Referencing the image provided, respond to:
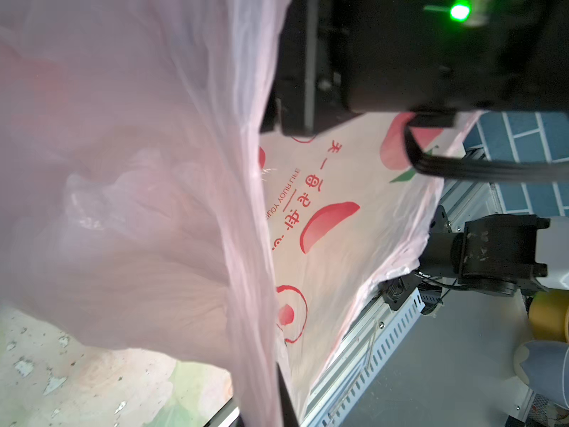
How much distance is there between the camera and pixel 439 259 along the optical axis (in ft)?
1.17

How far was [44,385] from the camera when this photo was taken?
6.66 inches

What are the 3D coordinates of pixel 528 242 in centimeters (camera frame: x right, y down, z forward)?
(25.8, 2.9, 27.4)

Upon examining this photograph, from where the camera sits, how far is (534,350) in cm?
54.5

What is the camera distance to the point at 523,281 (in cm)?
27.3

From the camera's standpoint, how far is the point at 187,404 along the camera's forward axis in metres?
0.22

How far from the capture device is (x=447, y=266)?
0.35 metres

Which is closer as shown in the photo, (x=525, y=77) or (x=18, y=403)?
(x=525, y=77)

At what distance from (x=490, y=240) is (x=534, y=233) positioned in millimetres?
36

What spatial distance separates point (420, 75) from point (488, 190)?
0.63 m

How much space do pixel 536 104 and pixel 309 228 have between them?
0.405 ft

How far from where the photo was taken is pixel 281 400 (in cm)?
6.8

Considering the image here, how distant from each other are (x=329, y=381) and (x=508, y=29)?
0.35 meters

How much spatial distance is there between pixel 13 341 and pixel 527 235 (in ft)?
1.59

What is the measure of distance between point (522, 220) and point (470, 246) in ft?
0.18

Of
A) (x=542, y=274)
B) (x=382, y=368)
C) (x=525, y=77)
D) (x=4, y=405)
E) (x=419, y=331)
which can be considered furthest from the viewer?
(x=419, y=331)

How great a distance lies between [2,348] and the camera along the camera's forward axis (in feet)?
0.52

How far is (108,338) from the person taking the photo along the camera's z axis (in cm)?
19.2

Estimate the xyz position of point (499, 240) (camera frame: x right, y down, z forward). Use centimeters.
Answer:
(24.5, 3.0, 29.3)

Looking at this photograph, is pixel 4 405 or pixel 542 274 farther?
pixel 542 274

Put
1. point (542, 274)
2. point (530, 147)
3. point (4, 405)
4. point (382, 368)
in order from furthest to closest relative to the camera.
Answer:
point (530, 147) → point (382, 368) → point (542, 274) → point (4, 405)

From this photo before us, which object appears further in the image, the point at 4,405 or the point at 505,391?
the point at 505,391

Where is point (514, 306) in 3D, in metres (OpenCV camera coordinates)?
(0.536, 0.206, 0.594)
